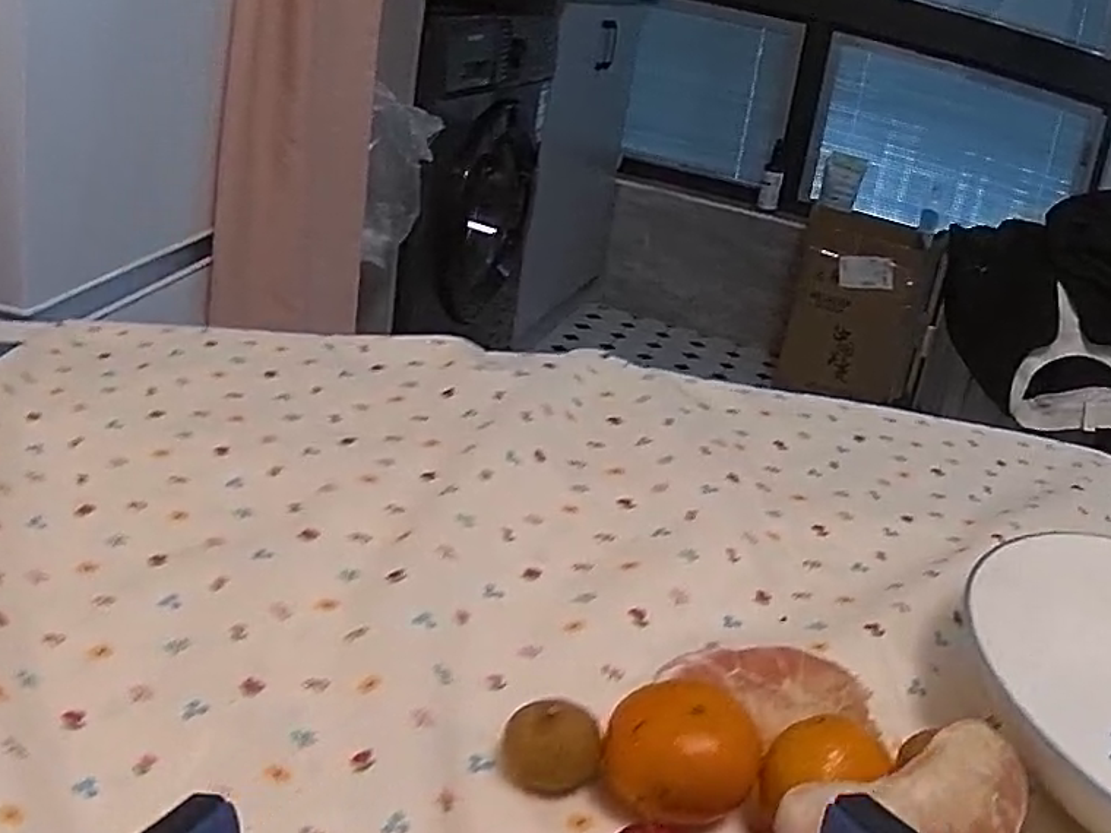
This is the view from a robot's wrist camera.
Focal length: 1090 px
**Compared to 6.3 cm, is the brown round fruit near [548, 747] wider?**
No

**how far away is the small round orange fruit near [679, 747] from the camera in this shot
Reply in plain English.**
Looking through the camera, the small round orange fruit near [679, 747] is about 28.2 cm away.

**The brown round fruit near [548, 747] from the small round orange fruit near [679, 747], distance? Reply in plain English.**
In the real scene, the brown round fruit near [548, 747] and the small round orange fruit near [679, 747] are separated by 3.6 cm, point to point.

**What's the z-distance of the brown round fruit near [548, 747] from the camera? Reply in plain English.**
The scene depth at the brown round fruit near [548, 747] is 29.4 cm.

